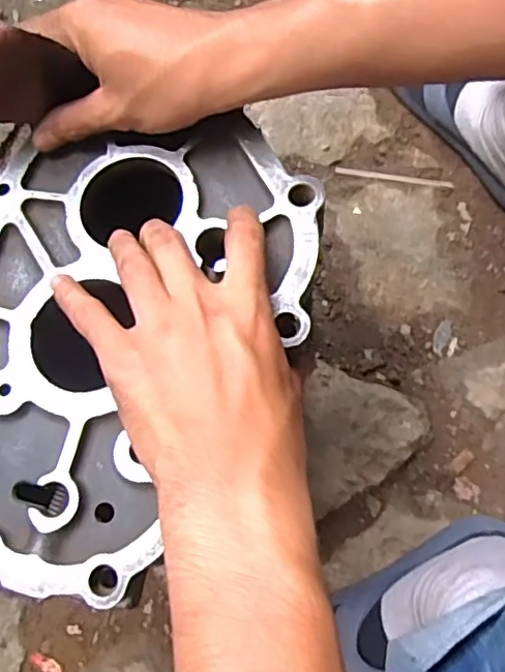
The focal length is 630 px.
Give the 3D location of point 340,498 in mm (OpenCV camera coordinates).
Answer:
(76, 141, 547)

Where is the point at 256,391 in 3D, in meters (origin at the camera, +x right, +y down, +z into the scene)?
(0.001, 0.021, 0.244)

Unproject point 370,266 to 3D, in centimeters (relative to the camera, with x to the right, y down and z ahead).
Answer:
(11.2, -6.7, 60.3)

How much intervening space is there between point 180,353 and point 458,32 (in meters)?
0.178

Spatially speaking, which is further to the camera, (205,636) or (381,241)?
(381,241)

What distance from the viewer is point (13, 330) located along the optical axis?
319 millimetres

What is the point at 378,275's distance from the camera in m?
0.602

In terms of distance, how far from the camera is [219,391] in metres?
0.242

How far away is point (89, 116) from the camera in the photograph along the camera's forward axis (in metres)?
0.330

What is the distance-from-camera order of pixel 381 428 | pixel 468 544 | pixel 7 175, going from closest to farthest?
pixel 7 175, pixel 468 544, pixel 381 428

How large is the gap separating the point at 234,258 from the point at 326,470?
314 mm

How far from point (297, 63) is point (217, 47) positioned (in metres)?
0.039

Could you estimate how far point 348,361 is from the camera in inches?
23.00

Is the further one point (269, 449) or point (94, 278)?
point (94, 278)

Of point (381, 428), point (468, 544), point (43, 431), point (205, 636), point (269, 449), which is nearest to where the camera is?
point (205, 636)

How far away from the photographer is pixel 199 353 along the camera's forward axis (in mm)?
252

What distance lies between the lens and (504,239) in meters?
0.614

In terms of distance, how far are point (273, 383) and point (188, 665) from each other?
107 millimetres

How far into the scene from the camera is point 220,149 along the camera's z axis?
0.344 m

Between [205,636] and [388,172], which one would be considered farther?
[388,172]

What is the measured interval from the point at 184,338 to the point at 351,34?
0.502 feet

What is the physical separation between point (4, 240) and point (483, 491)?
44.7 cm

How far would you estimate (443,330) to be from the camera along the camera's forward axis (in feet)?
1.948
